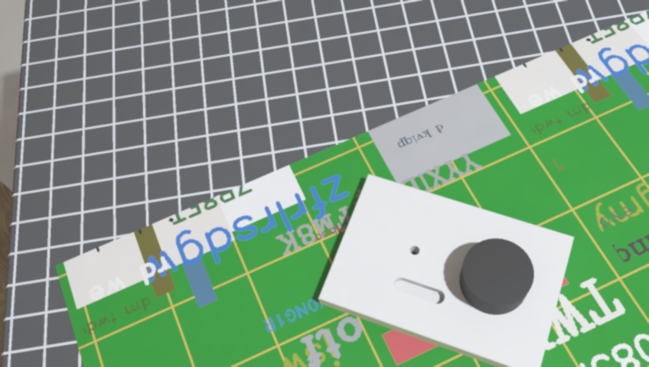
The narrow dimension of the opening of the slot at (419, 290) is 0.3 inches.
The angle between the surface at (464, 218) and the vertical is 90 degrees.
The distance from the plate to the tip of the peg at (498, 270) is 0.7 inches.
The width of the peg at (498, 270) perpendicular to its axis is 1.4 inches.
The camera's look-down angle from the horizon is 63 degrees.
